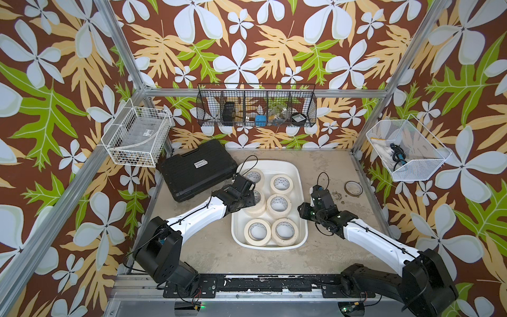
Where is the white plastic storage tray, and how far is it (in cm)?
(276, 220), 86.6 cm
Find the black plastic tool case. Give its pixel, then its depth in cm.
(193, 171), 105.1 cm
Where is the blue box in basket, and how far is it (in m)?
(261, 120), 0.969 m
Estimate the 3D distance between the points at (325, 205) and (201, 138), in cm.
85.1
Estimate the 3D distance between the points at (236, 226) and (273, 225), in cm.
17.1
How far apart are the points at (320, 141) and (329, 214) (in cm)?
67.9
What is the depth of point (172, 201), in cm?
97.4
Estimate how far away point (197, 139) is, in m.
1.222
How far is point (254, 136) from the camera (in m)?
1.194
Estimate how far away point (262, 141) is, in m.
1.234
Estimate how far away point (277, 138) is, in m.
1.208
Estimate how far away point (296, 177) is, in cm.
99.5
